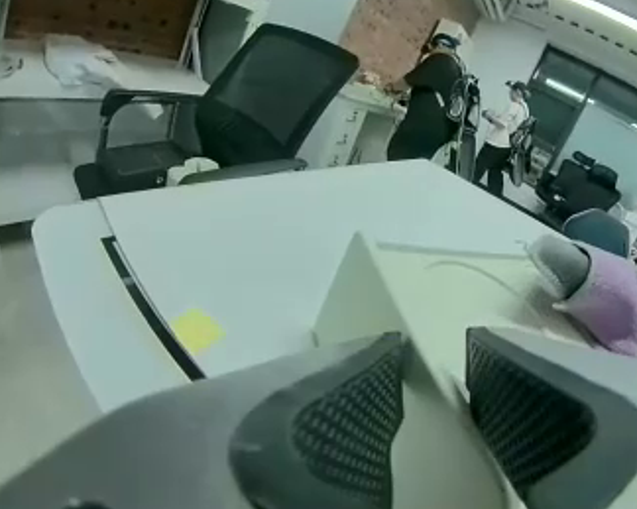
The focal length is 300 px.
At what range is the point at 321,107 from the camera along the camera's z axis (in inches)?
30.90

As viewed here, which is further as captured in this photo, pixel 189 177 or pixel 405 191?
pixel 189 177

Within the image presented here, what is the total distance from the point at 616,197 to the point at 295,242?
332.8 cm

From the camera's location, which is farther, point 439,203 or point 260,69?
point 260,69

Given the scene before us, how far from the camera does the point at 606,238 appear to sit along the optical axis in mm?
1200

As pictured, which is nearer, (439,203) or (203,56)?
(439,203)

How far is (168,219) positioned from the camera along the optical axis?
0.854 feet

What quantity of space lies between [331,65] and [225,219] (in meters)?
0.725

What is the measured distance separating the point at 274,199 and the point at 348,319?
211 millimetres

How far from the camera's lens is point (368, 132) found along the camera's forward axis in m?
2.630

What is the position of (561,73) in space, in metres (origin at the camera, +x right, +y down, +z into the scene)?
(3.412, -2.624, 2.814)

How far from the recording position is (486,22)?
3.147 metres

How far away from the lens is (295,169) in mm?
808

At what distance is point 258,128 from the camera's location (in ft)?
2.928

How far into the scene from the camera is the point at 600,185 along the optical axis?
2.025 metres

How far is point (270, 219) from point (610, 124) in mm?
5036

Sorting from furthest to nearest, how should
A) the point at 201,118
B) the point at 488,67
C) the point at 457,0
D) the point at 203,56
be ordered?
the point at 488,67
the point at 457,0
the point at 203,56
the point at 201,118

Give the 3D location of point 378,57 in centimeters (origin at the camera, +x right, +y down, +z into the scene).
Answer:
(49.0, -198.7, 259.4)

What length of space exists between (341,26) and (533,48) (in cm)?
372.0

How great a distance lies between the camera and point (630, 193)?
2716 mm

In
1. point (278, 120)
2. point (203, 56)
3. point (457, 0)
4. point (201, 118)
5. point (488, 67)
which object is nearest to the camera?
point (278, 120)

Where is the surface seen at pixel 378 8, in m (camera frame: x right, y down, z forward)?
(0.380, -2.216, 2.131)

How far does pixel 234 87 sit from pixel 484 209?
89.2 centimetres
